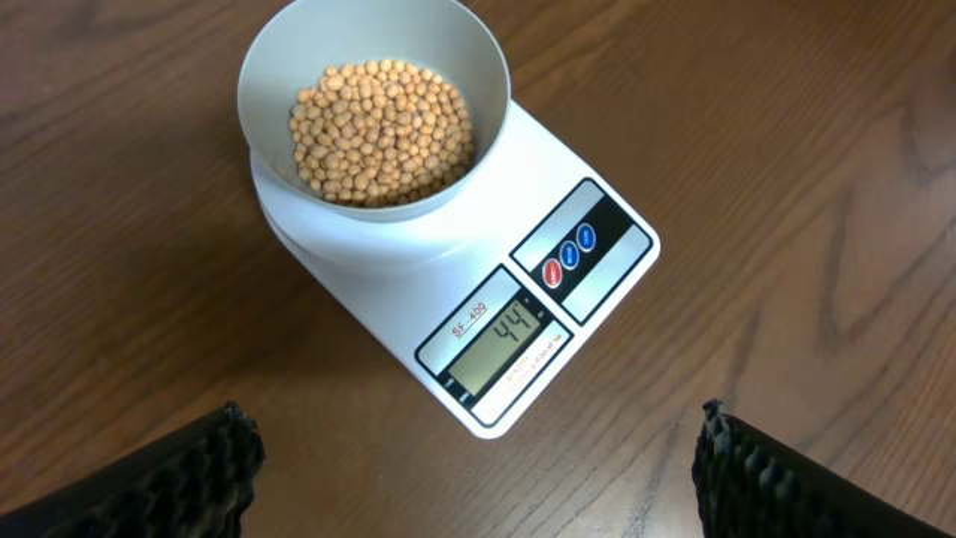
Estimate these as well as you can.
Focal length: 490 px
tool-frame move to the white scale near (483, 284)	Right: 1 millimetre / down: 49 millimetres / forward: 157 millimetres.
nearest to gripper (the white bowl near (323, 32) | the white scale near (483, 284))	The white scale.
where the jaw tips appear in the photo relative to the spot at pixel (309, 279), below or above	Below.
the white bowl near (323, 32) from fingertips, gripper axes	In the gripper's own frame, the offset from the fingertips to the white bowl near (323, 32) is 78 millimetres to the left, 72 millimetres up and 194 millimetres forward.
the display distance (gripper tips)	162 millimetres.
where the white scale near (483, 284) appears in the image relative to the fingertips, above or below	Above.
